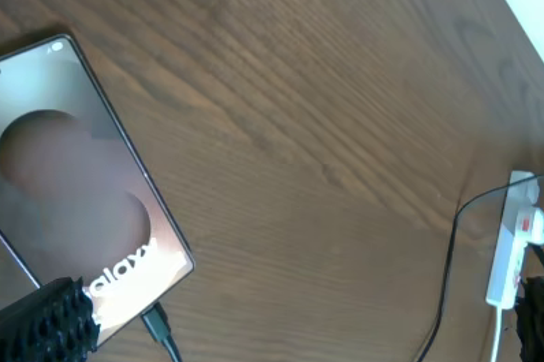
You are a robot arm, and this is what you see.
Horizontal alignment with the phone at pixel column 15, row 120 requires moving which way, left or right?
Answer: left
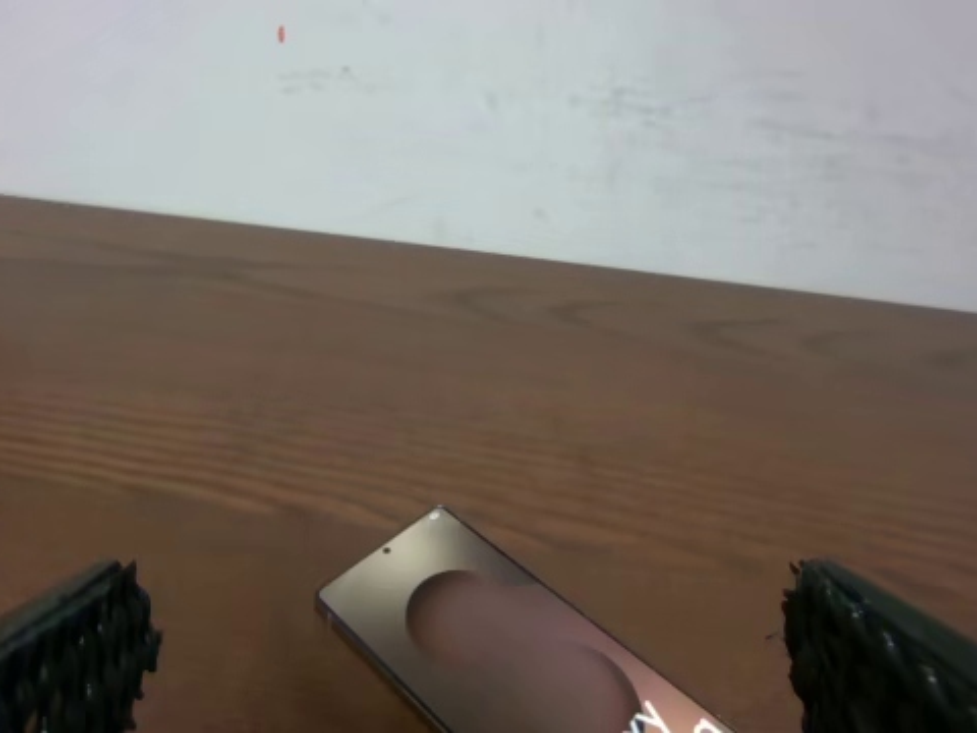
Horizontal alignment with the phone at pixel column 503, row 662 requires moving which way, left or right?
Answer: right
